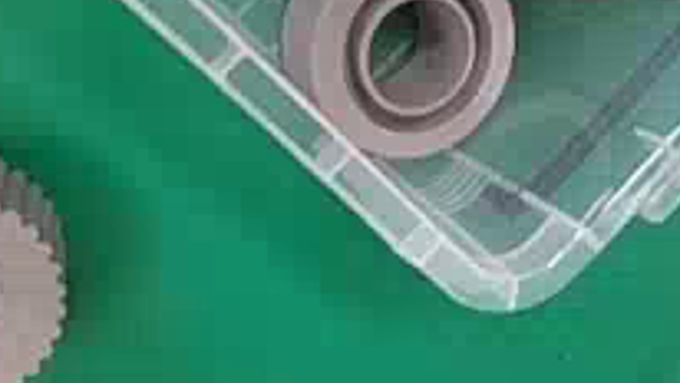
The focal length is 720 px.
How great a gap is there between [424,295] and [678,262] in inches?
7.27

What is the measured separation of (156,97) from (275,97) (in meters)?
0.147

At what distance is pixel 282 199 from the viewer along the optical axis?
377mm

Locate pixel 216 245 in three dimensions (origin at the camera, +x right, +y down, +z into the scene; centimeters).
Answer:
(-6.5, 2.8, 37.3)

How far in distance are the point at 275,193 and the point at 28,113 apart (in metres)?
0.129

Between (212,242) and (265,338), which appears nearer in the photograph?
(212,242)

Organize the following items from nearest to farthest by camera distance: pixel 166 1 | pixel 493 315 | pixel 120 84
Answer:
1. pixel 166 1
2. pixel 120 84
3. pixel 493 315

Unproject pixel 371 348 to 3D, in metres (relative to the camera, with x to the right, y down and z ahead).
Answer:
(0.017, 0.090, 0.430)

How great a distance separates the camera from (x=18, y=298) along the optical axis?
0.962ft

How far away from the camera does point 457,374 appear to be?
460mm

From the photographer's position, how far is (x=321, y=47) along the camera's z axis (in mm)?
296

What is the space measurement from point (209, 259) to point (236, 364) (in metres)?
0.067

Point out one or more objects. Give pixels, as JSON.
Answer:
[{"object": "toothed gray ring", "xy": [31, 265]}]

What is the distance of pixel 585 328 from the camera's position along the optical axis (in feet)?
1.590

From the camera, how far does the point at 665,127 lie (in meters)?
0.273

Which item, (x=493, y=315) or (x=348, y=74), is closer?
(x=348, y=74)

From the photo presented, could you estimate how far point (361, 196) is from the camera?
0.759ft

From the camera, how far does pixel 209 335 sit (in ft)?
1.276
